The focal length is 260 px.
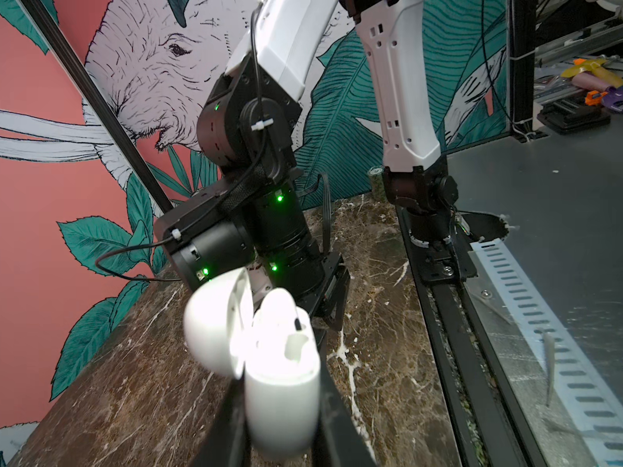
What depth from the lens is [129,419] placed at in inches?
15.86

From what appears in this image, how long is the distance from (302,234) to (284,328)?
16.4 centimetres

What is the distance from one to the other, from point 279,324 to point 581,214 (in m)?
0.527

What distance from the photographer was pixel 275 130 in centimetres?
19.2

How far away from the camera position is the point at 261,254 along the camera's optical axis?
24.3 cm

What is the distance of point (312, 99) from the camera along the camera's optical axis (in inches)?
26.64

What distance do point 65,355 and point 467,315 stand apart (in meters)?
0.807

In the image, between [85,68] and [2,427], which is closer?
[2,427]

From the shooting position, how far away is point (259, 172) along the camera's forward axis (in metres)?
0.197

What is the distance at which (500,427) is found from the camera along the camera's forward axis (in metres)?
0.274

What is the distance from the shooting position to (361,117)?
68.5 cm

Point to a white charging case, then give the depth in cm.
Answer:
(283, 405), 6.3 cm

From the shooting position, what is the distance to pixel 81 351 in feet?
1.909

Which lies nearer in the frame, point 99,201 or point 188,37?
point 188,37

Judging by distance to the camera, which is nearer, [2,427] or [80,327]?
[2,427]

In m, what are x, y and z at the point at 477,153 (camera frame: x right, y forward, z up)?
(0.377, 0.647, 0.172)

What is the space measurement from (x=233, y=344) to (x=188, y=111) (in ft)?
2.710

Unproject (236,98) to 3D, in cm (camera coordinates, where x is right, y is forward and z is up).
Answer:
(-5.6, 18.7, 9.4)
